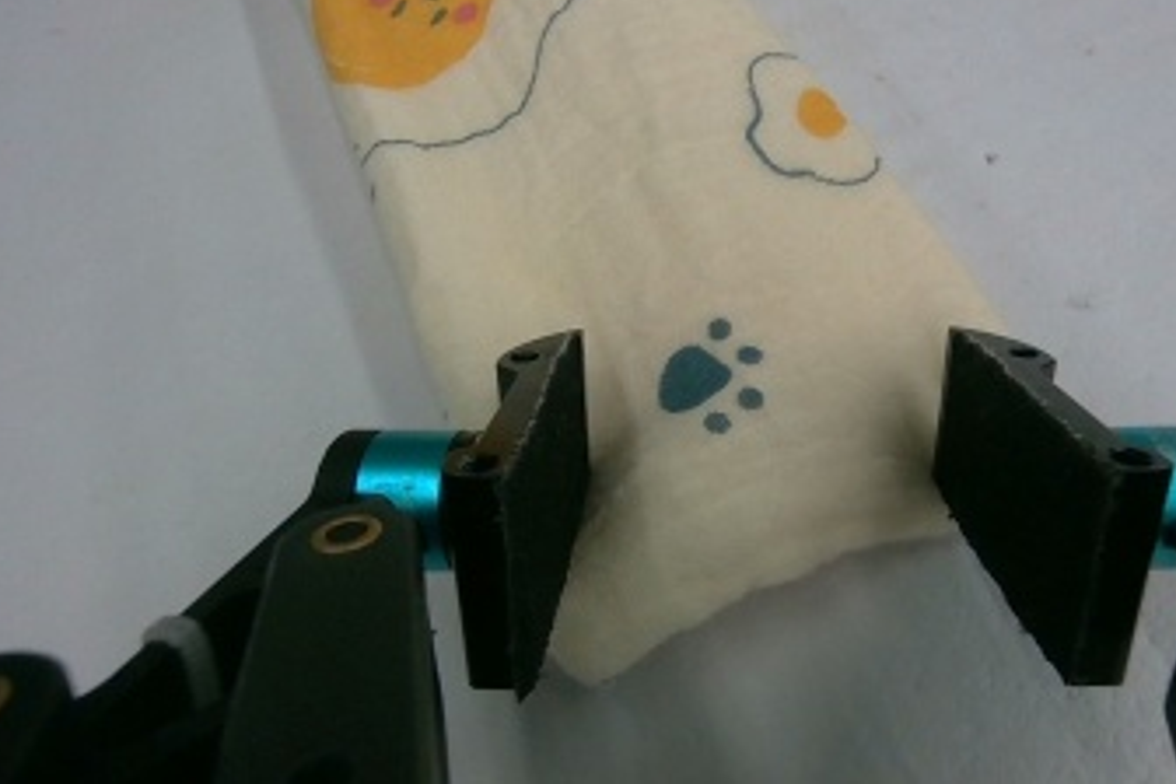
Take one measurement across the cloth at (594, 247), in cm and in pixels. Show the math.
Actual size ≈ 7.6 cm
Opposite edges: (418, 324), (857, 133)
Size in pixels = √((857 - 418)² + (324 - 133)²) = 479 px
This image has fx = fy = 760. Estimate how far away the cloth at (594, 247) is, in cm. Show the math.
Distance = focal length · actual size / size in pixels = 760 · 7.6 / 479 = 12.1 cm
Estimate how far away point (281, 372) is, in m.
0.12
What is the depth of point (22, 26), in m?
0.17
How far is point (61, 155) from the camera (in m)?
0.15
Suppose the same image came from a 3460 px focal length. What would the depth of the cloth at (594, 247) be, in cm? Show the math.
Distance = focal length · actual size / size in pixels = 3460 · 7.6 / 479 = 54.9 cm
